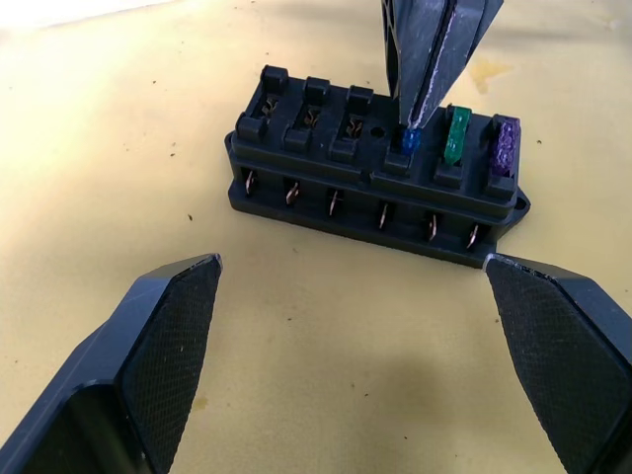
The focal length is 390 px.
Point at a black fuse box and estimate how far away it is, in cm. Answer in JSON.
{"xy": [319, 162], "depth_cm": 12.1}
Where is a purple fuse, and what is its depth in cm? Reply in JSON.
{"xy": [504, 152], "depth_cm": 11.8}
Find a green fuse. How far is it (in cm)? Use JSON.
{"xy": [461, 114], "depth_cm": 12.3}
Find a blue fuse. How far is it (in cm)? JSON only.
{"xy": [411, 138], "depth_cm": 12.2}
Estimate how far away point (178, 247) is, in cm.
13.5
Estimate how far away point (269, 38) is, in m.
0.195
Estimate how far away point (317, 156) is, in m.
0.123
